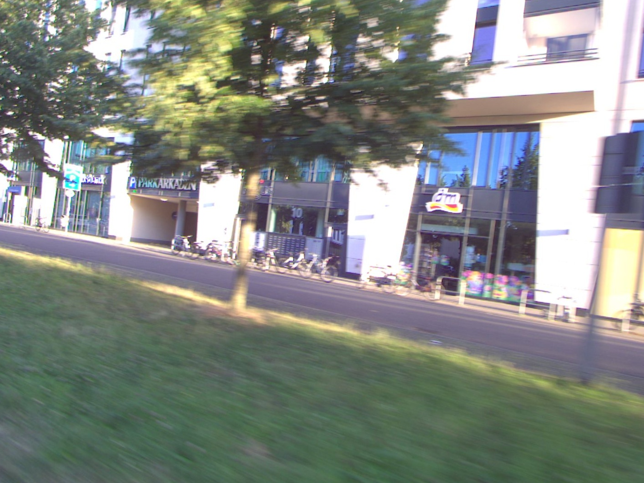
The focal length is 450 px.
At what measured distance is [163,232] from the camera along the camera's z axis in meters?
34.8

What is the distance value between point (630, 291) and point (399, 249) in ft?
28.8

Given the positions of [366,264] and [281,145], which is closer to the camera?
[281,145]

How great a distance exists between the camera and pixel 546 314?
15.4 m

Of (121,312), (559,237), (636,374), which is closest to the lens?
(121,312)

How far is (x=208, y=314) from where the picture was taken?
718cm

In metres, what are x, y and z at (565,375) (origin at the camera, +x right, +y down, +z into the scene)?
(3.36, 1.79, 6.03)

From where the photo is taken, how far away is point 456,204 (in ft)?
61.5

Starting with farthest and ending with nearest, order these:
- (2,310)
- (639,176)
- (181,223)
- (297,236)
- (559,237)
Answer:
(181,223), (297,236), (559,237), (2,310), (639,176)

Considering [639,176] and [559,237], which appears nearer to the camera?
[639,176]

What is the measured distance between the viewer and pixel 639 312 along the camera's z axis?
12522 millimetres

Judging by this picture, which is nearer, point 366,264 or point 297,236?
point 366,264

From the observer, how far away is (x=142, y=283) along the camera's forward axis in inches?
408

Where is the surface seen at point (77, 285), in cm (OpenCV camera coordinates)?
(-481, 84, 900)

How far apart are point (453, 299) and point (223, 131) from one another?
12.9m

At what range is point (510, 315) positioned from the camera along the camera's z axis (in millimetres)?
13865

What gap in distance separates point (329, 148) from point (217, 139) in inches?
62.6

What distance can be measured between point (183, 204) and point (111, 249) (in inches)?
316

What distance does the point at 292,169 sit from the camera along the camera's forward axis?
26.9 ft

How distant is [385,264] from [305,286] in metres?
5.62

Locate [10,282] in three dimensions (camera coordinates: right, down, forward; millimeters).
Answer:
(-5466, 690, 8058)

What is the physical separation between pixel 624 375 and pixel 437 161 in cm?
461

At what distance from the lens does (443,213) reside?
62.7 ft
